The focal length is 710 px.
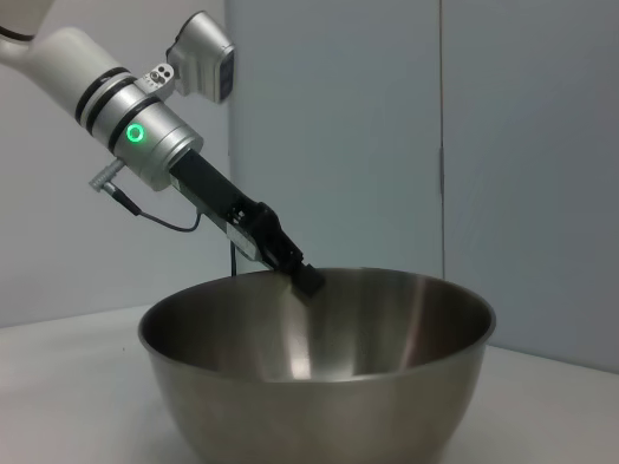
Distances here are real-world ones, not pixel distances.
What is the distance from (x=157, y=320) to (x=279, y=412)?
0.142 meters

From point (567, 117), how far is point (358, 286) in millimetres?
243

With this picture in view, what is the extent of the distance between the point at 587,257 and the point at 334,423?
0.359 m

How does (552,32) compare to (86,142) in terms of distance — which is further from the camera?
(86,142)

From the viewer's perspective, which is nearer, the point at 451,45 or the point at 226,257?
the point at 451,45

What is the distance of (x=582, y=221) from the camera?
62.1 cm

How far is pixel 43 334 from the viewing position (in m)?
0.802

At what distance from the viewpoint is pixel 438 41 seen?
72.0cm

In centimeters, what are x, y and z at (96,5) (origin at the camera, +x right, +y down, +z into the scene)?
(-25.8, -27.4, 86.9)

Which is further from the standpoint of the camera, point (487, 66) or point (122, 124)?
point (487, 66)

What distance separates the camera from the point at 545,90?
25.02 inches

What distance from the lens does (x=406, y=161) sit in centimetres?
76.9

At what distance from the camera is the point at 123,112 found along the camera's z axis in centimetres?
51.7

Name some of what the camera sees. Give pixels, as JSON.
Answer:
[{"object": "glowing green ring light", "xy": [136, 132]}, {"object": "loose black cable", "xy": [169, 226]}]

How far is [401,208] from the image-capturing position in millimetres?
782

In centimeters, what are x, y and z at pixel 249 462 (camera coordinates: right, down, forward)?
(-3.2, 12.2, 37.9)

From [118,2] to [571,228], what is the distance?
1.964 feet

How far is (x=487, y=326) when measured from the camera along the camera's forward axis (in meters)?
0.419
